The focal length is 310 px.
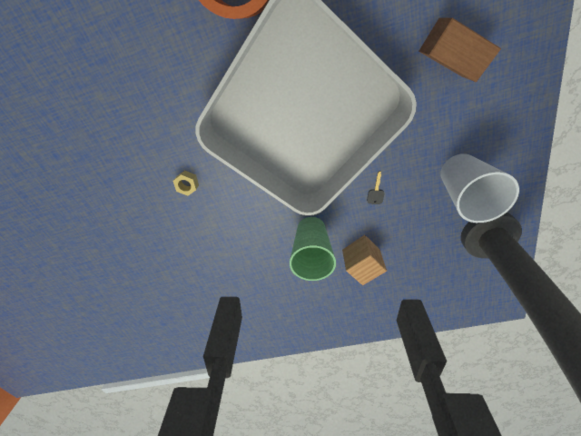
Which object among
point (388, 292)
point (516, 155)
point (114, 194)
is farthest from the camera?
point (388, 292)

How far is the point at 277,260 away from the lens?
0.584 metres

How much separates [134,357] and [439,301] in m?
0.738

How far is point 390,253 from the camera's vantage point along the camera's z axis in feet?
1.857

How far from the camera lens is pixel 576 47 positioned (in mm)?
1178

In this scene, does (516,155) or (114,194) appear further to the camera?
(114,194)

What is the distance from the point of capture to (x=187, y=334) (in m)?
0.719

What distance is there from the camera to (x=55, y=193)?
0.518m

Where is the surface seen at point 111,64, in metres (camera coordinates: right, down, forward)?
(-0.236, -0.202, 0.406)

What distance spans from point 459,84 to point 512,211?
242 millimetres

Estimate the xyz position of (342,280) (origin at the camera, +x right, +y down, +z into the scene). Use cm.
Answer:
(10.3, 12.4, 60.7)

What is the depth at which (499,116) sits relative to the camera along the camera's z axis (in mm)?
426

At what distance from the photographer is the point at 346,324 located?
0.680 m

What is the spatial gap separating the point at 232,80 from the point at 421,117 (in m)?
0.265

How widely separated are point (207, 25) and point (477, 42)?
315 mm

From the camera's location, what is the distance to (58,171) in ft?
1.627
